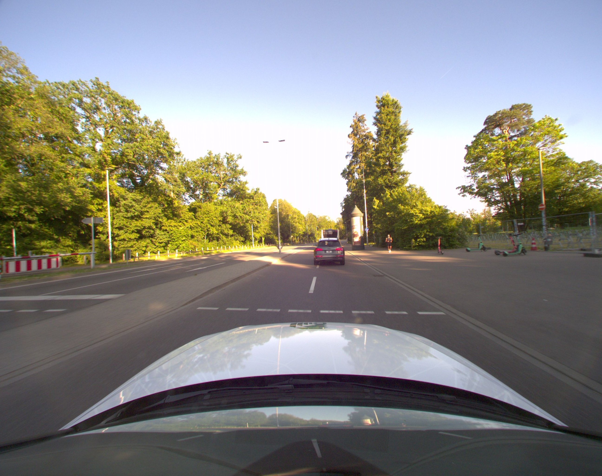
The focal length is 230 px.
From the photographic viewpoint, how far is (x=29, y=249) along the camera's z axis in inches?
768

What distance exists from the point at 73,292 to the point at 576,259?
19.7m

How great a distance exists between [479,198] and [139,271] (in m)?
51.3

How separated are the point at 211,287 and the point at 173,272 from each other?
6.88 m

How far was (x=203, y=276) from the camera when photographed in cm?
953

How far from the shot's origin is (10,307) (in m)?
6.03

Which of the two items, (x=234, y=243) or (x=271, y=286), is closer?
(x=271, y=286)

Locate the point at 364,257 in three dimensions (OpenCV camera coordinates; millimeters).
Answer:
(4753, 1617, 17907)

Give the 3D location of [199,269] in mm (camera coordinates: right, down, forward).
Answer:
(-6371, 1952, 13576)

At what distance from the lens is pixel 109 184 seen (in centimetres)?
2475

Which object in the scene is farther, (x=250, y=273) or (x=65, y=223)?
(x=65, y=223)

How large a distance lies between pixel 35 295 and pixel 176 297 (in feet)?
18.6

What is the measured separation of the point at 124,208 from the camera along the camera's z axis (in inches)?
1075

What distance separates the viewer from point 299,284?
8080 millimetres

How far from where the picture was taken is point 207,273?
10387mm

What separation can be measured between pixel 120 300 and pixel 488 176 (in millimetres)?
49932

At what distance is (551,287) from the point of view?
5.87 m

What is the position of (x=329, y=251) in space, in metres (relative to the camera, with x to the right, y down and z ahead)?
(1.37, 0.84, 12.71)

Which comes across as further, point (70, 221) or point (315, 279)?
point (70, 221)

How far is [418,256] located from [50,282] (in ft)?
67.6

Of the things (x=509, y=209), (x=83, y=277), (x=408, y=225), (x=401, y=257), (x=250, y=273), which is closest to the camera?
(x=250, y=273)

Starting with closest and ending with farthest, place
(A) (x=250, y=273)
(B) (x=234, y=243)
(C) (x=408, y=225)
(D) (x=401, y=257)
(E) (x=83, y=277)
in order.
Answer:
(A) (x=250, y=273), (E) (x=83, y=277), (D) (x=401, y=257), (C) (x=408, y=225), (B) (x=234, y=243)

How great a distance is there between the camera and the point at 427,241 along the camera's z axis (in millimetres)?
20417
